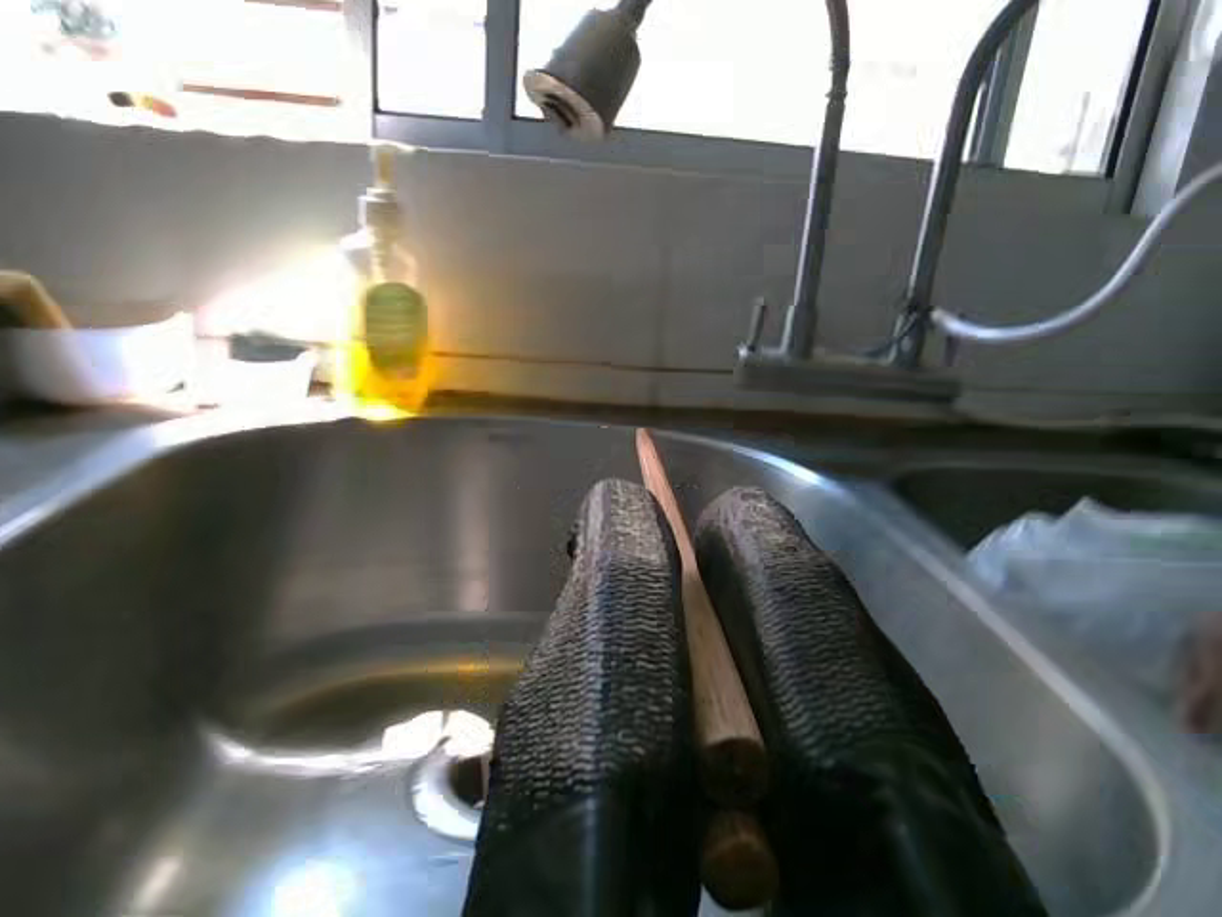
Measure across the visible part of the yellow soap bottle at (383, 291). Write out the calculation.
Real size ≈ 18.9 cm
Endpoints: (383, 146), (383, 417)
Apparent size = 417 − 146 = 271 px
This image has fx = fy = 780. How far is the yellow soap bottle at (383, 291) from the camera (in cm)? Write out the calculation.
Distance from the camera = focal length × real size / apparent size = 780 × 18.9 / 271 = 54.4 cm
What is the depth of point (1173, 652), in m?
0.33
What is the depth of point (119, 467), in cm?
42.1
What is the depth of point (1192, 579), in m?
0.32
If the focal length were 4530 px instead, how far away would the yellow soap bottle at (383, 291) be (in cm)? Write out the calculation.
Distance from the camera = focal length × real size / apparent size = 4530 × 18.9 / 271 = 315.9 cm
